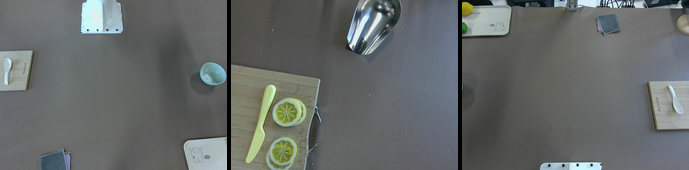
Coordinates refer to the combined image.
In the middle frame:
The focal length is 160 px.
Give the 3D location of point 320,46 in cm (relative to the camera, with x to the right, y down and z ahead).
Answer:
(-5.7, -8.9, 38.9)

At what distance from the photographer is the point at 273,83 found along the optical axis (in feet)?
1.19

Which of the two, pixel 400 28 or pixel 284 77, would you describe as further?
pixel 400 28

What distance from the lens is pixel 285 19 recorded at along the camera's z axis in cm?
39.1

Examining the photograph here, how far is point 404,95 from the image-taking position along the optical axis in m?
0.39

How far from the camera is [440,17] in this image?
0.40 m

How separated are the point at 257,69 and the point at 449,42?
458mm

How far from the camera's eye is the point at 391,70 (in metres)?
0.39

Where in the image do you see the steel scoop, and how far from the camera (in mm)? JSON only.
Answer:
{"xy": [372, 25], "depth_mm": 372}

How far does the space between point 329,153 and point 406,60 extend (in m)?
0.28

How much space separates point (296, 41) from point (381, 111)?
26.2cm

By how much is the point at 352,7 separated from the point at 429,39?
0.665 ft

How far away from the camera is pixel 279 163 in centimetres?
34.0

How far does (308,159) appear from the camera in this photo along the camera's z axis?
1.213 feet

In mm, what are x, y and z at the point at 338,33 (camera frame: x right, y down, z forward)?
(-17, -122, 393)

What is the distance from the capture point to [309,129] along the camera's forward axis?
36.9cm

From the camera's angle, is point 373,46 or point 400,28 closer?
point 373,46
